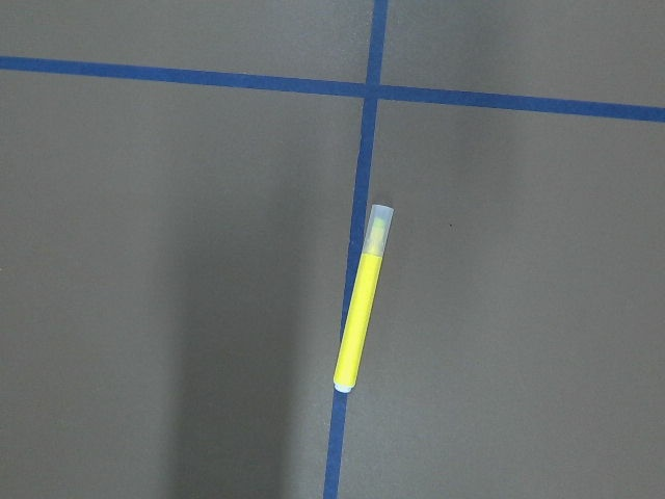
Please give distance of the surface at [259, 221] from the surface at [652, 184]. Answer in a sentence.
That's roughly 0.280m.
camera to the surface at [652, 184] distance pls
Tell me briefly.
About 0.337m.
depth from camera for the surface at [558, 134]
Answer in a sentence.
It's about 0.340m away.
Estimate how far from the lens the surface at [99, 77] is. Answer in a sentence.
I'd say 0.358m.
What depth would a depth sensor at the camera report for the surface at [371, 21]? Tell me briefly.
About 0.347m from the camera.
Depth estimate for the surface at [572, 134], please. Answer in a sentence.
It's roughly 0.339m from the lens.
